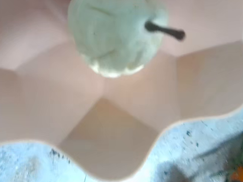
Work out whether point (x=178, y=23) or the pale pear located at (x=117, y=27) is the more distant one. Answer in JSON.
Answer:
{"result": "point (x=178, y=23)"}
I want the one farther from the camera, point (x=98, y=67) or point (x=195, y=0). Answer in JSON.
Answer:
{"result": "point (x=195, y=0)"}
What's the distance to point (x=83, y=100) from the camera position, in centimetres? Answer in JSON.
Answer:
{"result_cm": 18.9}
